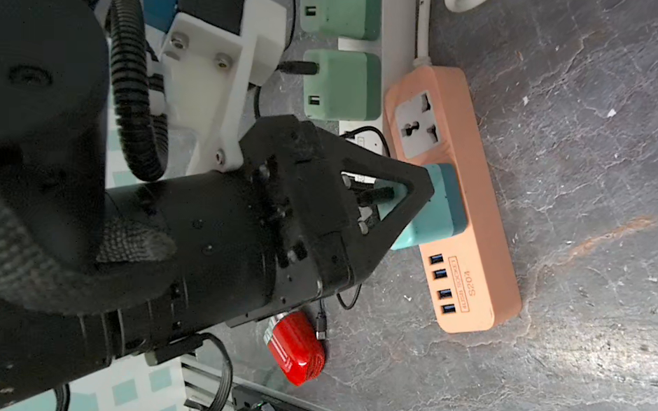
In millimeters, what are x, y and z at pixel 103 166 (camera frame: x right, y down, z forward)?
(-55, -9, 137)

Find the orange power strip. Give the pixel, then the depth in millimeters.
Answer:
(472, 254), 275 millimeters

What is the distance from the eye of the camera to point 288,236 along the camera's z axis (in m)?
0.19

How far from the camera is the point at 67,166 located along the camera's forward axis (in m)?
0.12

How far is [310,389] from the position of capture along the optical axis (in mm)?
520

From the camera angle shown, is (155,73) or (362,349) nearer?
(155,73)

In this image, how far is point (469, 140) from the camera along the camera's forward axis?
0.936 ft

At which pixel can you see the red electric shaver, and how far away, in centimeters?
(297, 354), 47.3 centimeters

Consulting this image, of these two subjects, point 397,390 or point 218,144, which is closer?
point 218,144

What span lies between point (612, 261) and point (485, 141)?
0.349 ft

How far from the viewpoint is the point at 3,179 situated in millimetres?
112

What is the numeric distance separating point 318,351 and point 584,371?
10.96 inches

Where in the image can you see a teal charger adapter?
[432,213]

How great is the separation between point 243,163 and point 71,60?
0.311 feet

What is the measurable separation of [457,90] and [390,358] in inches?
8.75

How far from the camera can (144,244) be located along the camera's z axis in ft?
0.57

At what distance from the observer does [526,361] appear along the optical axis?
0.933 ft

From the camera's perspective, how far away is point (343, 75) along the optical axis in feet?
0.99

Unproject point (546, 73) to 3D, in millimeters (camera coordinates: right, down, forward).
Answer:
(126, -72, 253)

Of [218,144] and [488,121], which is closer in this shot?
[218,144]
